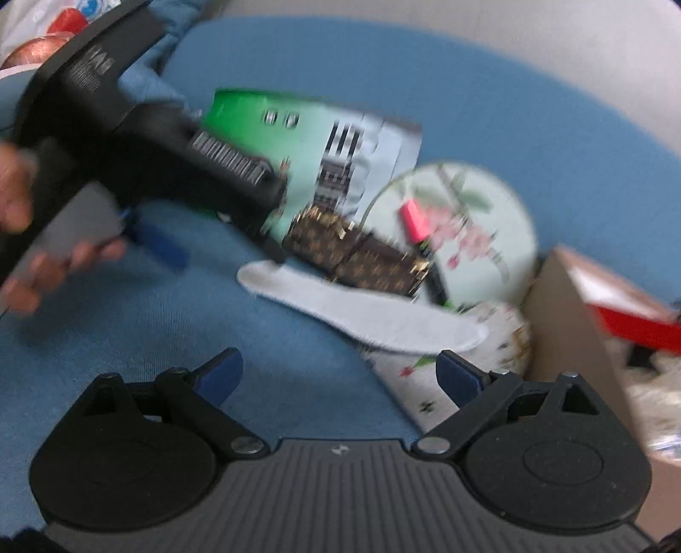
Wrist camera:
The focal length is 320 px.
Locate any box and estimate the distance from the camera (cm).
column 570, row 332, 15.5 cm

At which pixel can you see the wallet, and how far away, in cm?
column 358, row 255, 32.3 cm

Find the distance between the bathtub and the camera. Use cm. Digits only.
not in the image

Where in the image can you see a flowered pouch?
column 406, row 383

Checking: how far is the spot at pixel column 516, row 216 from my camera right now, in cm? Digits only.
28.1

